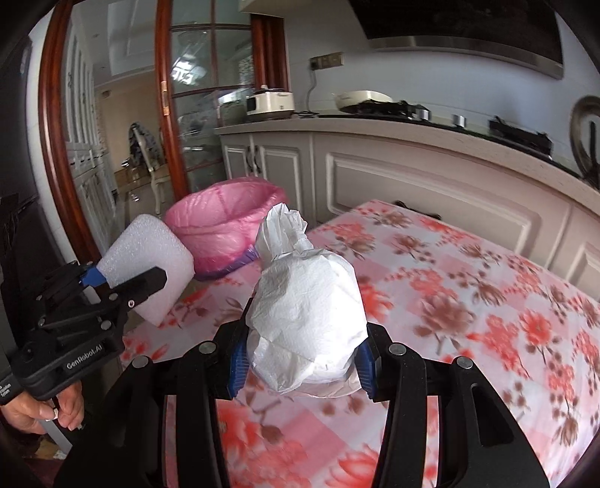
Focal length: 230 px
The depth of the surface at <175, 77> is 95 cm.
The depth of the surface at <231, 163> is 119 cm.
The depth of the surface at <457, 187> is 42 cm.
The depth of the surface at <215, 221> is 54 cm.
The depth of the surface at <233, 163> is 118 cm.
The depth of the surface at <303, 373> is 8 cm.
